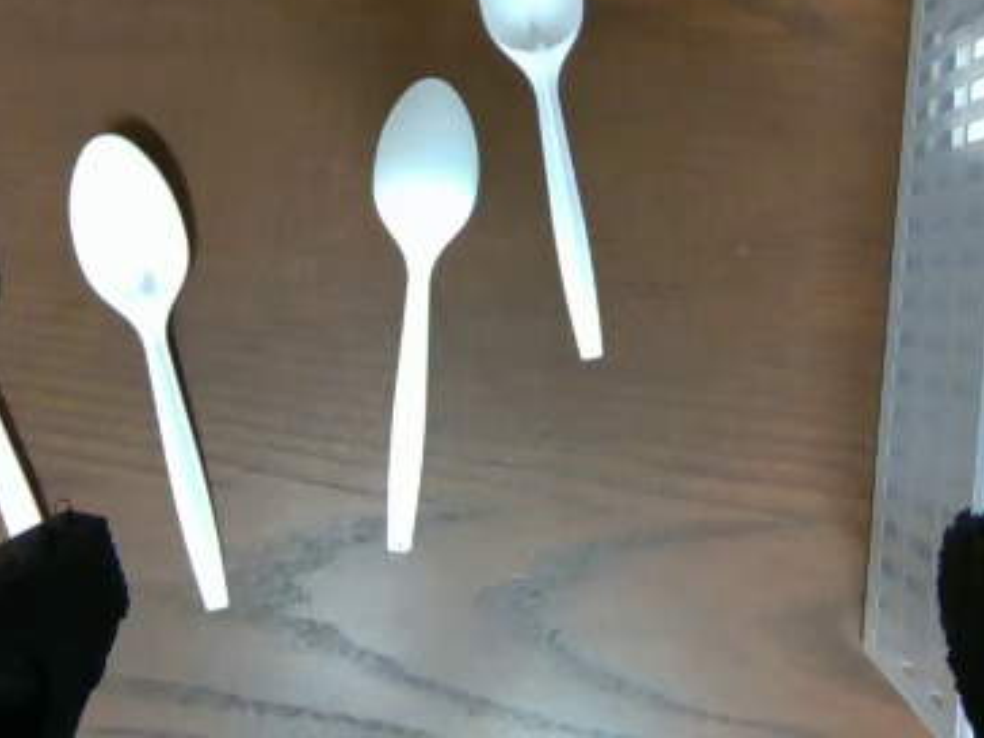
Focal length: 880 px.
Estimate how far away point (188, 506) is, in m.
0.309
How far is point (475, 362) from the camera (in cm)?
31.9
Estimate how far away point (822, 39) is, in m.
0.332
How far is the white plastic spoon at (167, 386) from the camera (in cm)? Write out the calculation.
Actual size ≈ 16.9 cm
Edges: (105, 138), (222, 606)
Size in the image = √((222 − 105)² + (606 − 138)²) = 482 px
Distance = focal length × actual size / size in the image = 880 × 16.9 / 482 = 30.9 cm
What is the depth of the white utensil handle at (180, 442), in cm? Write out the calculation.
Actual size ≈ 9.8 cm
Edges: (158, 335), (215, 609)
Size in the image = √((215 − 158)² + (609 − 335)²) = 280 px
Distance = focal length × actual size / size in the image = 880 × 9.8 / 280 = 30.8 cm
